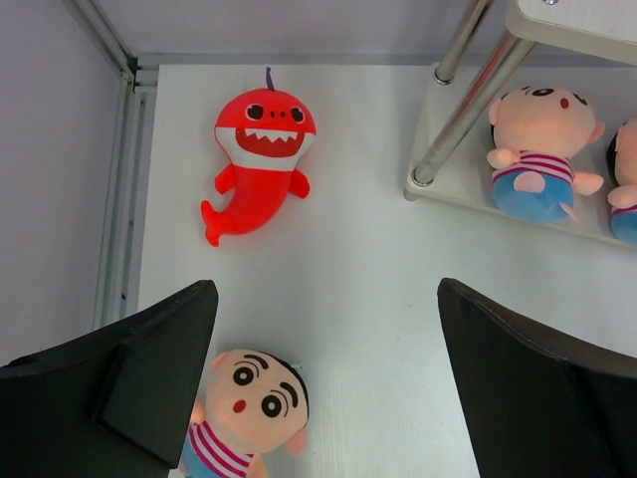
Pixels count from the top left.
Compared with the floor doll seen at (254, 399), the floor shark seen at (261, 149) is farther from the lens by 82 millimetres.
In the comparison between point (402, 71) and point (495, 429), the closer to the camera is point (495, 429).
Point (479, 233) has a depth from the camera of 561 millimetres.
